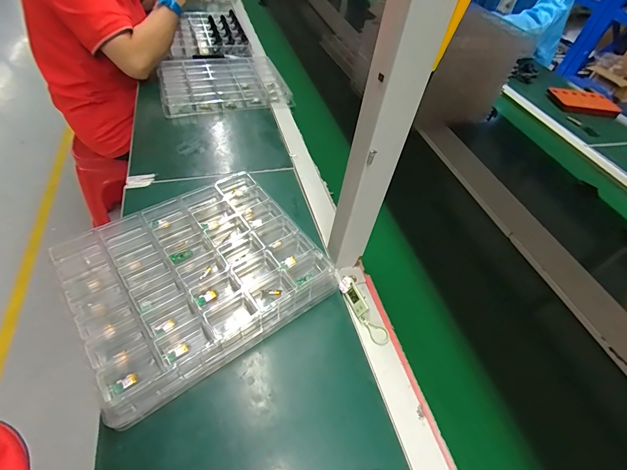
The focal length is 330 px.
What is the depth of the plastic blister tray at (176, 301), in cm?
45.4
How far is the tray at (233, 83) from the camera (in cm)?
85.3
